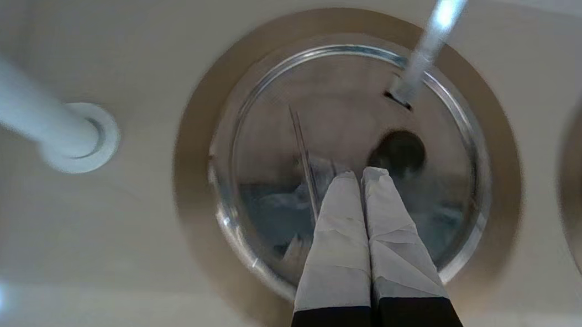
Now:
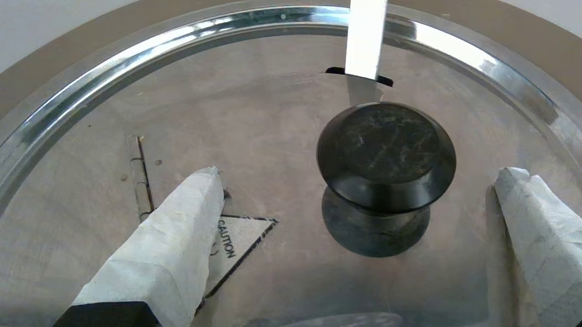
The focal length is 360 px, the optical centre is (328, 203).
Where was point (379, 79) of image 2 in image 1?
[406, 105]
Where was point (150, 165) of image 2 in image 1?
[302, 129]
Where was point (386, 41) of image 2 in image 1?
[417, 83]
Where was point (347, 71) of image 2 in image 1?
[393, 97]
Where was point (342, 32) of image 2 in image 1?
[396, 69]
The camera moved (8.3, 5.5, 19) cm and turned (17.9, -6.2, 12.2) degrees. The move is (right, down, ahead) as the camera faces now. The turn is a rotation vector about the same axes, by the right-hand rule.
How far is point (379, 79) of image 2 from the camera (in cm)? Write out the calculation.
Match in image 1: (406, 105)
Lens distortion: small
With the camera's turn undone = (406, 105) rotated by (-17.9, 6.2, -12.2) degrees = (433, 200)
Disparity in y = 200 − 79 = 121 px
Pixels from centre = 200 − 203 = -3 px
Depth = (focal length × move down − pixels from centre × move ahead) / disparity = (360 × 5.5 − (-3) × 19) / 121 = (1980 − (-57)) / 121 = 2037 / 121 = 16.8 cm
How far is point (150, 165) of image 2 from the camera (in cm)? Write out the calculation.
Match in image 1: (302, 129)
Lens distortion: small
With the camera's turn undone = (302, 129) rotated by (-17.9, 6.2, -12.2) degrees = (338, 245)
Disparity in x = 338 − 150 = 188 px
Pixels from centre = 338 − 328 = 10 px
Depth = (focal length × move right − pixels from centre × move ahead) / disparity = (360 × 8.3 − 10 × 19) / 188 = (2988 − 190) / 188 = 2798 / 188 = 14.9 cm
